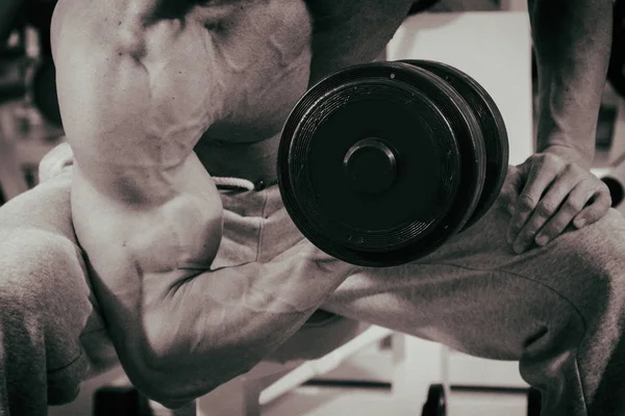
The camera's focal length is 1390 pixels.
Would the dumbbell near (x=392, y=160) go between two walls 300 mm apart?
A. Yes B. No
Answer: A
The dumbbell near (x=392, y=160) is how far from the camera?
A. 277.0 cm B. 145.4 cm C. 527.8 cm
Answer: B
